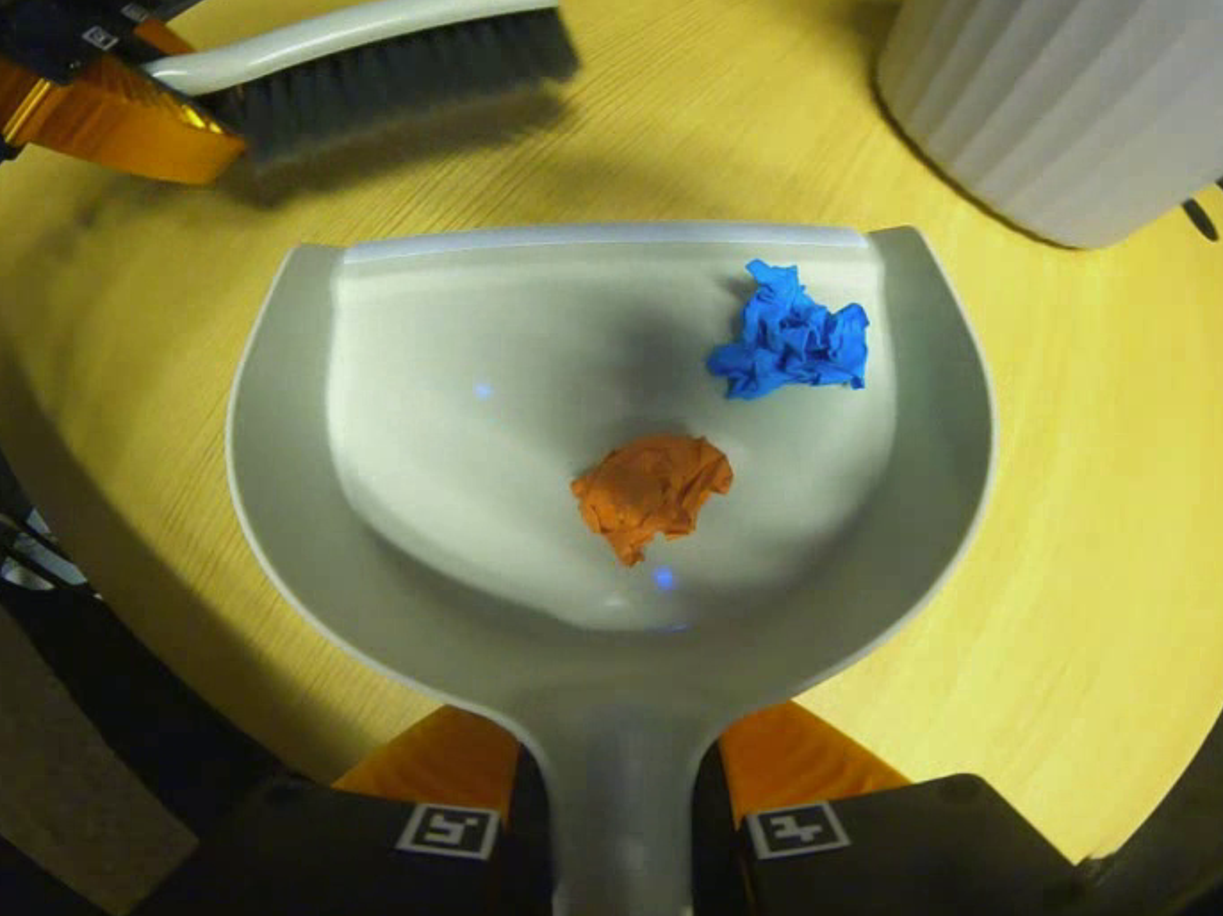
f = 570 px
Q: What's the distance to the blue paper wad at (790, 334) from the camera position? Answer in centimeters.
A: 17.1 cm
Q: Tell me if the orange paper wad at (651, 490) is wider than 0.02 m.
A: yes
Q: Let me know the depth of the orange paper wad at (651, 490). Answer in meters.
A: 0.169 m
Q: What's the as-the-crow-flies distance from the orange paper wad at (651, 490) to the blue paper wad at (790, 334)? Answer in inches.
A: 2.8 in
